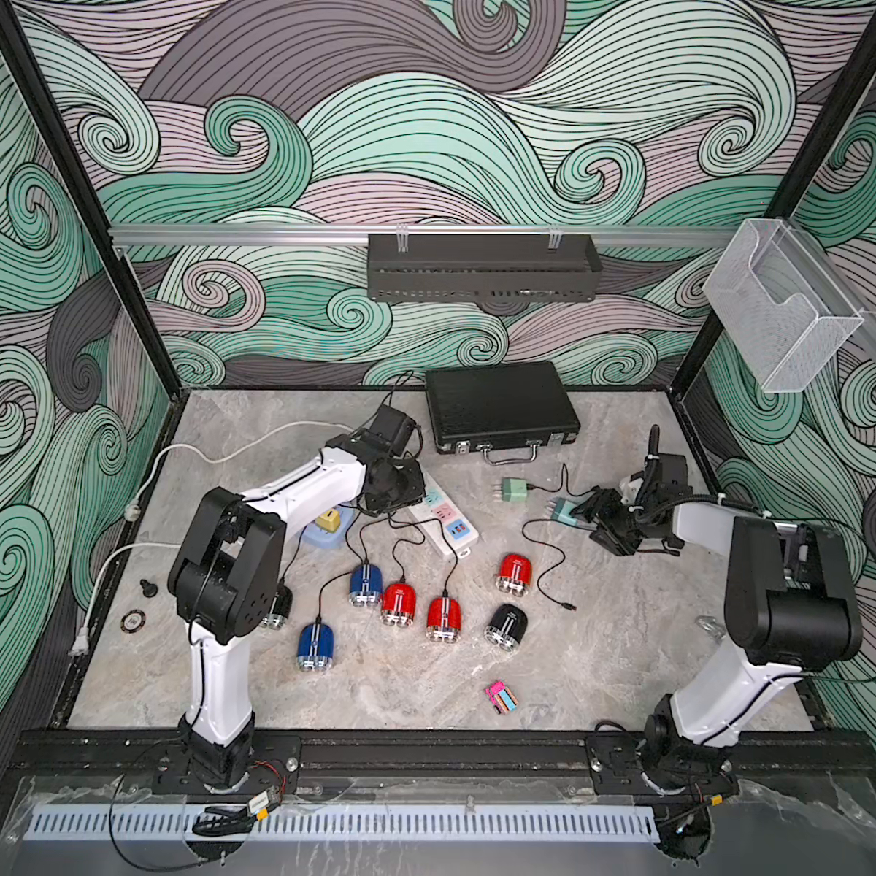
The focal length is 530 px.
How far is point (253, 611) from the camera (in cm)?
52.7
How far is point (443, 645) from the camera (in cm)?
85.7
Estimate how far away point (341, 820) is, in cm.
71.3
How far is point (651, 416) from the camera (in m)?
1.188
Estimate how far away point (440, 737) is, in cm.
77.8
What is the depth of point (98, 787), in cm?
73.8
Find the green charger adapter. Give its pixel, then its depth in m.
(509, 489), 1.033 m
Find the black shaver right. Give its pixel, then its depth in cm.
(508, 625), 85.2 cm
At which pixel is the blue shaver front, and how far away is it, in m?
(314, 643), 0.834 m
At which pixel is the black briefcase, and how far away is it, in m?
(531, 399), 1.161 m
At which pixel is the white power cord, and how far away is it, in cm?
(131, 512), 105.4 cm
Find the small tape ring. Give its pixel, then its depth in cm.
(133, 621), 88.4 cm
